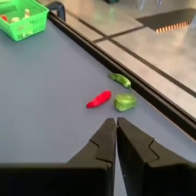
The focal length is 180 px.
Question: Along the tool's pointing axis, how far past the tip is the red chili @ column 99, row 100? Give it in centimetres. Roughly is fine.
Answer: About 19 centimetres.

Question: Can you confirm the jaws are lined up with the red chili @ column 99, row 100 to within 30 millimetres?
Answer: no

